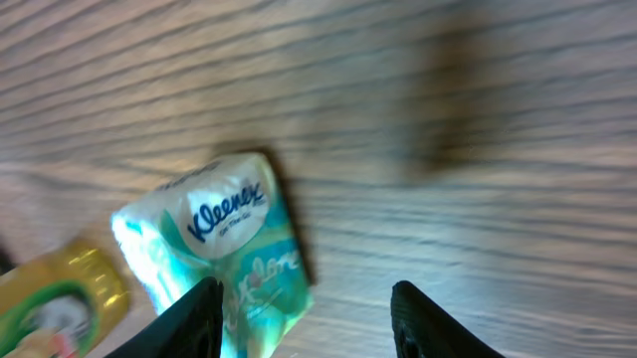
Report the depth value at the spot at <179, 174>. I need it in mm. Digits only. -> 145
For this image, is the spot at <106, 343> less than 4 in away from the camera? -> no
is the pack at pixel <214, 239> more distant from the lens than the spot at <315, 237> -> no
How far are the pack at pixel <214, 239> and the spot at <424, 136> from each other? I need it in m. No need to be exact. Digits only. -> 0.08
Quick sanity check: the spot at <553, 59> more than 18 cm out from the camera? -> no
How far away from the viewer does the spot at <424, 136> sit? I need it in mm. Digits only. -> 108
